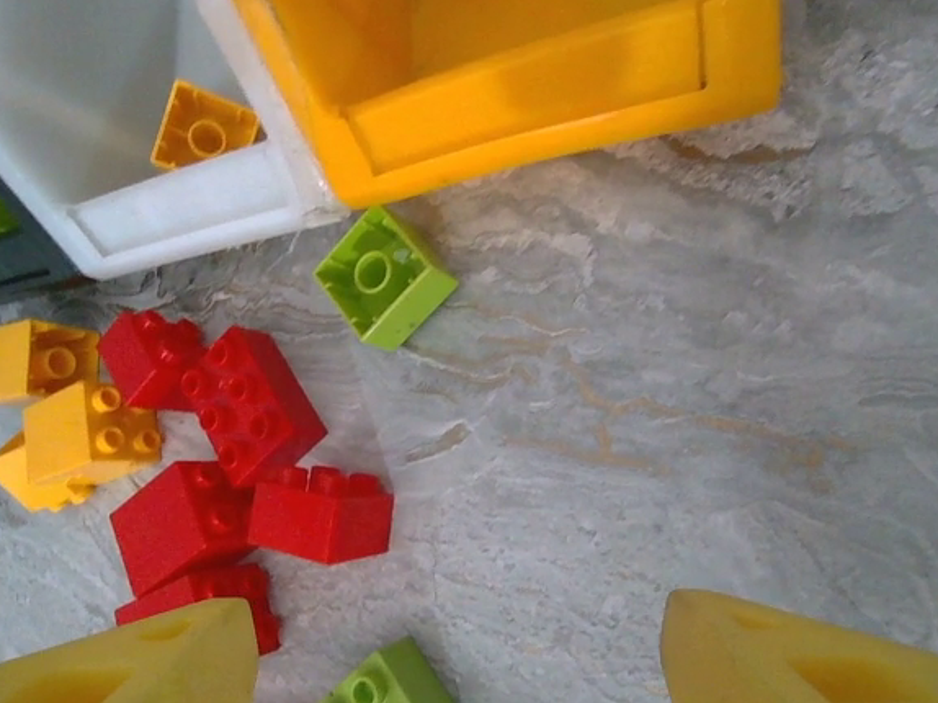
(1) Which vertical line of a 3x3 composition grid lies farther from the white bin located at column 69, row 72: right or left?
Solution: Right.
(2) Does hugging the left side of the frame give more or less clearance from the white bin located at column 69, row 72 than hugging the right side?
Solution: Less.
